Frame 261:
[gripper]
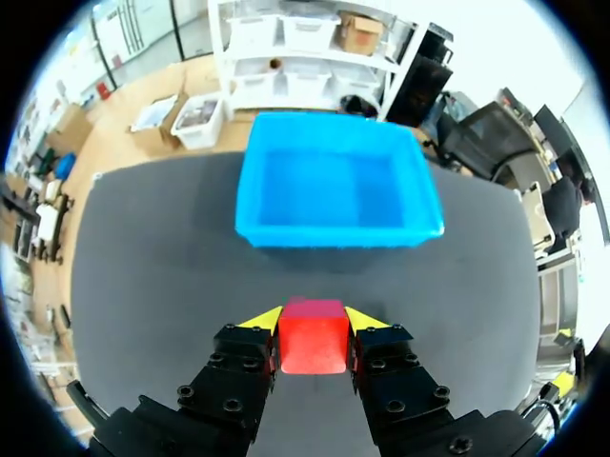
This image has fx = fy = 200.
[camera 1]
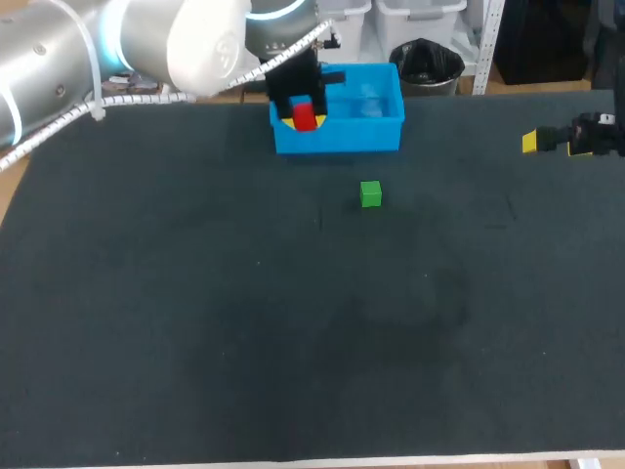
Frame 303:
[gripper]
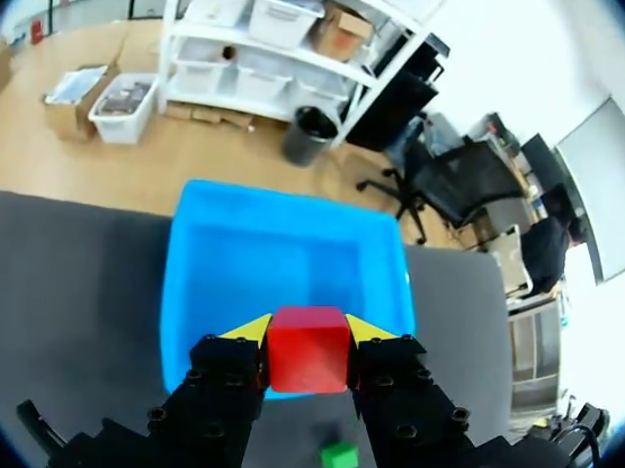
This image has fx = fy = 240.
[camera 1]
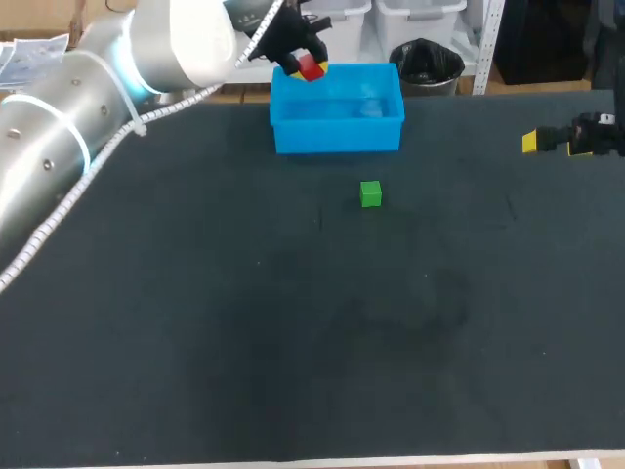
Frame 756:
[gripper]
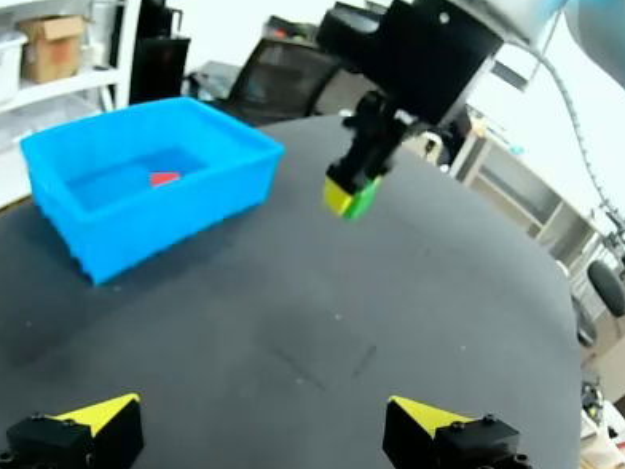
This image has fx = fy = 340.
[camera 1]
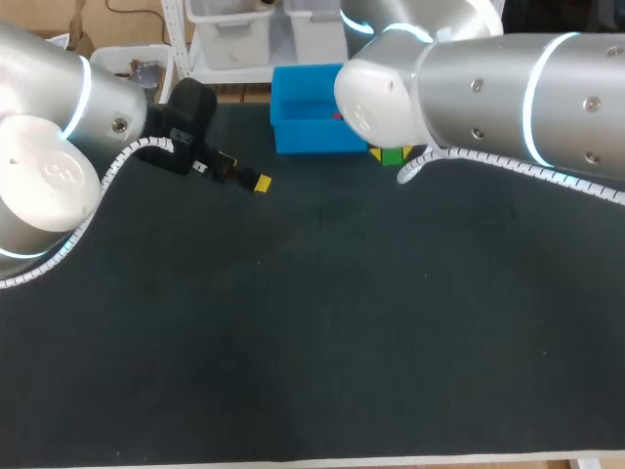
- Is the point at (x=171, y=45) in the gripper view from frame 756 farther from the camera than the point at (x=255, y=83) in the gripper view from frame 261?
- yes
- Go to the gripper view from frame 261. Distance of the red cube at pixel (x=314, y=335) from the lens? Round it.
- roughly 3 in
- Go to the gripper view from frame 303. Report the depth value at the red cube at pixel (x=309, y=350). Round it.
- roughly 4 in
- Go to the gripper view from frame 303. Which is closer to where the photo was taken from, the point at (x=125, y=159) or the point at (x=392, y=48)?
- the point at (x=125, y=159)
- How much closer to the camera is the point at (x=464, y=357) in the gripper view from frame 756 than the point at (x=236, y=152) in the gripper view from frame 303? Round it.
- 34 in
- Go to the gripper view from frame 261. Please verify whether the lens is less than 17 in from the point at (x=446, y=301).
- yes
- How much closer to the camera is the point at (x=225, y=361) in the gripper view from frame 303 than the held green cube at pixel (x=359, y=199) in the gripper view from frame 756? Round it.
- 8 in
